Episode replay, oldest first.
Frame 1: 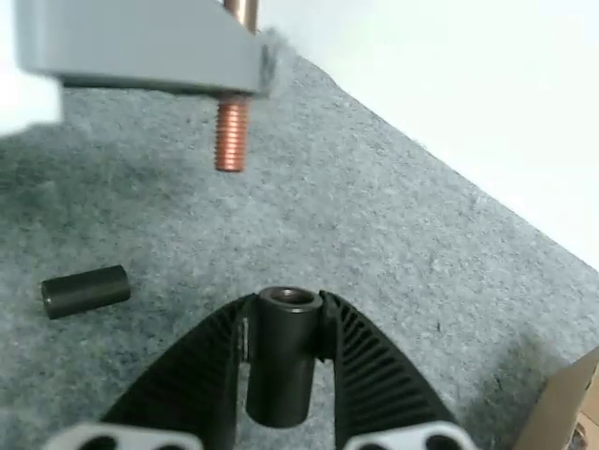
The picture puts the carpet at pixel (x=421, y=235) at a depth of 0.330 m.
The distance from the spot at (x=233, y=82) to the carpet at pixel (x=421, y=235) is 0.253 m.
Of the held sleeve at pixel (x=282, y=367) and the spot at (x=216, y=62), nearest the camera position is the spot at (x=216, y=62).
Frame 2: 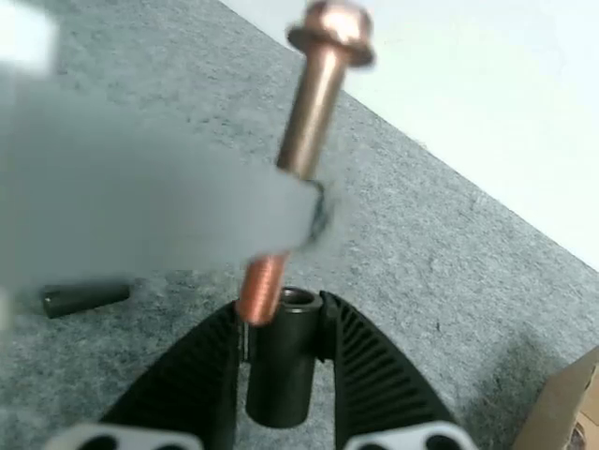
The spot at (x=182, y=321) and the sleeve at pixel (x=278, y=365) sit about 0.107 m from each other.
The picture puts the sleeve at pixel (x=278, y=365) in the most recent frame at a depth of 0.114 m.
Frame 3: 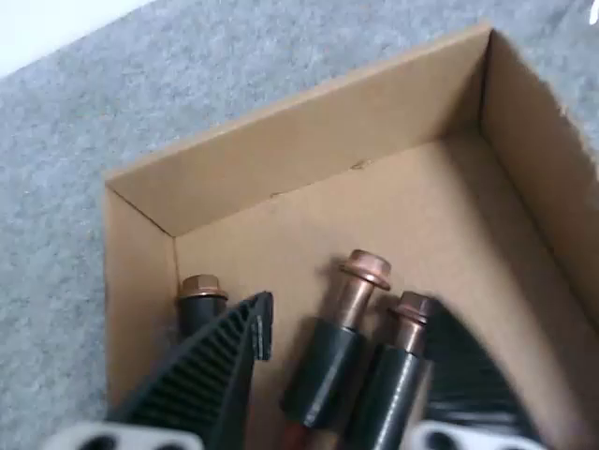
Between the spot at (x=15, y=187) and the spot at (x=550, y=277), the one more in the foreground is the spot at (x=550, y=277).
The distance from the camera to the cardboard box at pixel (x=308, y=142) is 0.164 m.
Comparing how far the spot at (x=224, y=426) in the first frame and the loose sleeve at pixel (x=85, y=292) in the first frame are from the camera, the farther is the loose sleeve at pixel (x=85, y=292) in the first frame.
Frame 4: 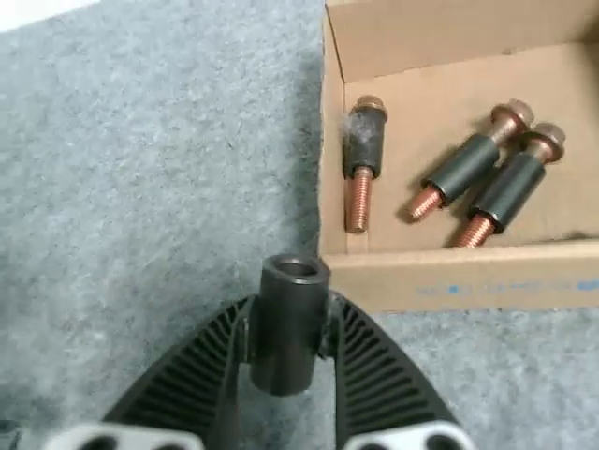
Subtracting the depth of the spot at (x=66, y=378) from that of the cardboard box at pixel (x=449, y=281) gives -0.056 m.
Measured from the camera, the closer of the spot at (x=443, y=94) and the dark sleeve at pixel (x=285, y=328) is the dark sleeve at pixel (x=285, y=328).
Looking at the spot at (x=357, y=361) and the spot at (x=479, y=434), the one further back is the spot at (x=479, y=434).
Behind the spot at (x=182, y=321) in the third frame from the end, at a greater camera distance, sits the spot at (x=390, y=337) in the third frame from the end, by 0.040 m.
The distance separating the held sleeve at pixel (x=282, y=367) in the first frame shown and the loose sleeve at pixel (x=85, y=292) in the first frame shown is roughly 0.116 m.
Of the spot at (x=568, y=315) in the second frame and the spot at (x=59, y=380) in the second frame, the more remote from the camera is the spot at (x=568, y=315) in the second frame.
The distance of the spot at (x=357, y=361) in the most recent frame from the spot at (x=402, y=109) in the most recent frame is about 0.166 m.
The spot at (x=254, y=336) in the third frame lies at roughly 0.115 m from the camera.
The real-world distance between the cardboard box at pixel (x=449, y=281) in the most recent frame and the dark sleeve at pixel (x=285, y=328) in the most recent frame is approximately 0.063 m.
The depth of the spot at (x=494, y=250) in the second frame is 0.353 m.
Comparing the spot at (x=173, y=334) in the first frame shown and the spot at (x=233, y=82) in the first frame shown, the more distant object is the spot at (x=173, y=334) in the first frame shown.
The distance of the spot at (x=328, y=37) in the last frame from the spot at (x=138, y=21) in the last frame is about 0.216 m.
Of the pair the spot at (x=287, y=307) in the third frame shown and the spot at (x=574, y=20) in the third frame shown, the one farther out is the spot at (x=574, y=20) in the third frame shown.
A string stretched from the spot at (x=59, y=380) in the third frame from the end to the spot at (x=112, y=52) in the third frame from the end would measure 0.289 m.
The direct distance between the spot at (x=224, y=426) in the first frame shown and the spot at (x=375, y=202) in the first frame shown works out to 0.274 m.
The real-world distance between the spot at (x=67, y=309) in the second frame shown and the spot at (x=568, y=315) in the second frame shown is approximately 0.336 m.
